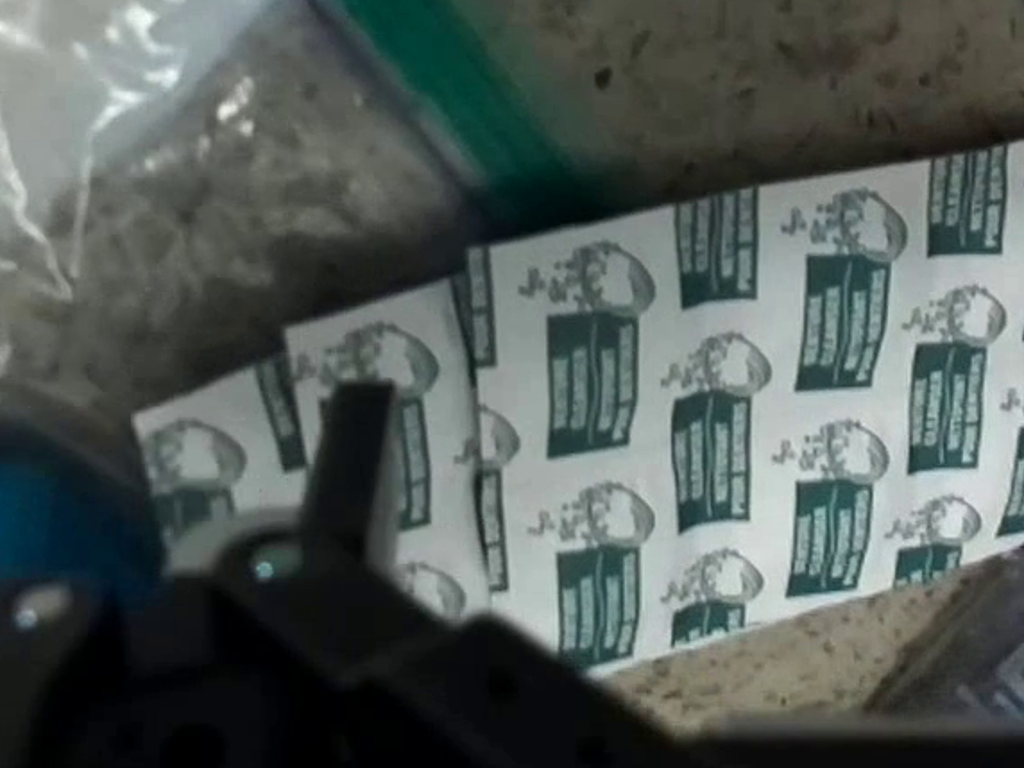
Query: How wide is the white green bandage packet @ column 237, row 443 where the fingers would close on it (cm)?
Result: I'd put it at 2.5 cm.
